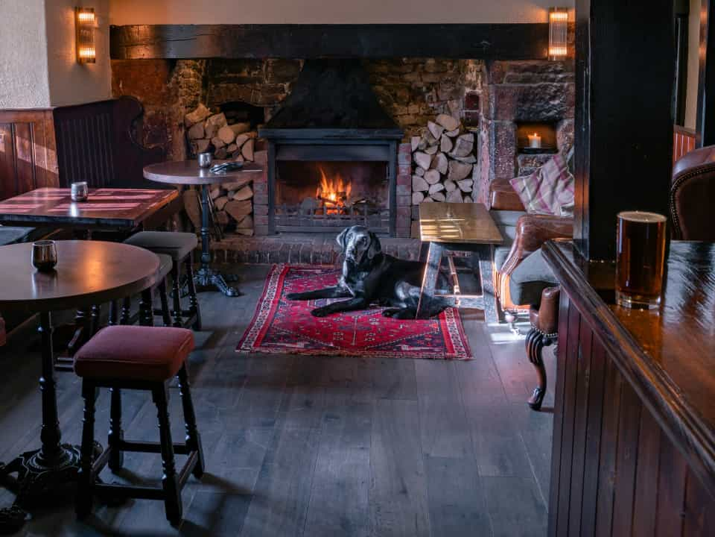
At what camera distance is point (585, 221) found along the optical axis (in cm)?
195

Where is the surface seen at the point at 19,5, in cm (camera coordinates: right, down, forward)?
(-200, -155, 491)

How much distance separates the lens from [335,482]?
2879mm

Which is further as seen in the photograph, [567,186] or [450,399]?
[567,186]

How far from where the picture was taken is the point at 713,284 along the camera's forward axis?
173 cm

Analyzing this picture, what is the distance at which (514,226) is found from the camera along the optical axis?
498 centimetres

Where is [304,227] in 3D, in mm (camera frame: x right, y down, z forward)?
(-393, -304, 6223)

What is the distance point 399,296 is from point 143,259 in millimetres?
2197

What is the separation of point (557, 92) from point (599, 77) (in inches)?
151

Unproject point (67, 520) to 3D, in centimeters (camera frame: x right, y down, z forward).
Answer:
(-92, 80, 264)

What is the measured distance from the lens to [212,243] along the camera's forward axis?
6.05m

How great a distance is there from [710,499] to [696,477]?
2.2 inches

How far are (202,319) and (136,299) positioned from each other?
0.75 m

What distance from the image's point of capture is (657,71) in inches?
72.4

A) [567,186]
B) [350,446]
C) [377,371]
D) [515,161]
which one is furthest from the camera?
[515,161]

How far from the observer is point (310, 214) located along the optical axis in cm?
628

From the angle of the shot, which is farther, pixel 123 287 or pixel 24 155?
pixel 24 155

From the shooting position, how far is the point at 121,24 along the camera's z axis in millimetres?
5711

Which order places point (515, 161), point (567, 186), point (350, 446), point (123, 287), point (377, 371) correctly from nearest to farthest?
point (123, 287) → point (350, 446) → point (377, 371) → point (567, 186) → point (515, 161)

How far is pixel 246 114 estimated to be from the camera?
258 inches

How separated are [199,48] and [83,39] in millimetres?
757

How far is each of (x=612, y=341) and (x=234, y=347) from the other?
3.00 m

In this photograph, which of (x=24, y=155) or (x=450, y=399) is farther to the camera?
(x=24, y=155)
